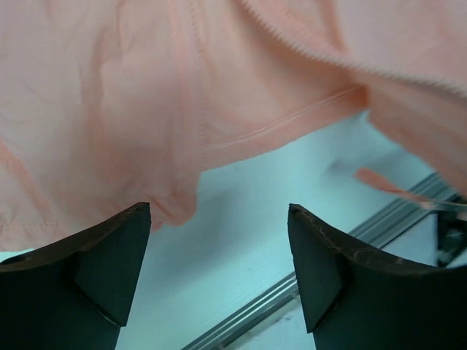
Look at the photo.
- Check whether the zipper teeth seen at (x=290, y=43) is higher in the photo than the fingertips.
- yes
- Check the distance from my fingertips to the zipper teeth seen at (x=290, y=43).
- 11.7 cm
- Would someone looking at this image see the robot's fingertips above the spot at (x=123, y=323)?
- yes
